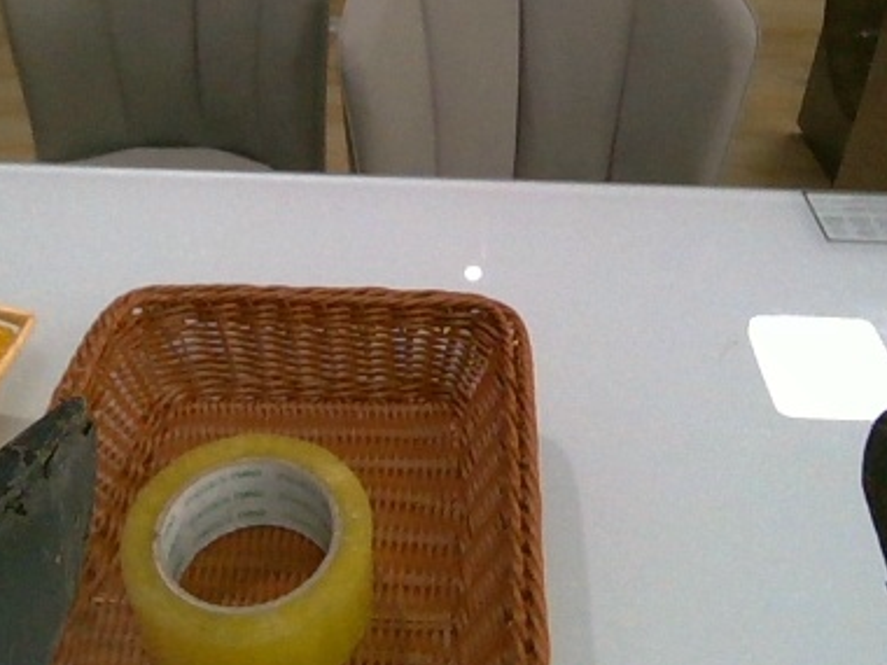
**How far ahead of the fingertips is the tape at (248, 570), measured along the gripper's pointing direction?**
240 mm.

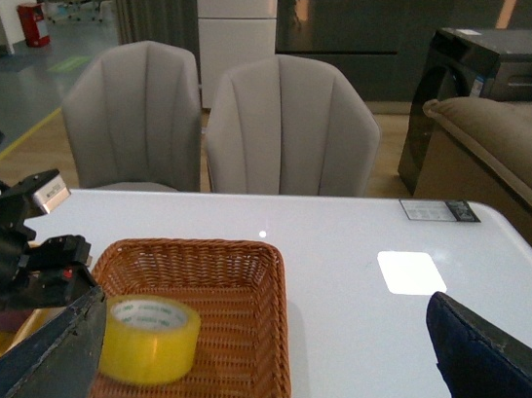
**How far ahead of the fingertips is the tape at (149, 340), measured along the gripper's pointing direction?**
161 mm.

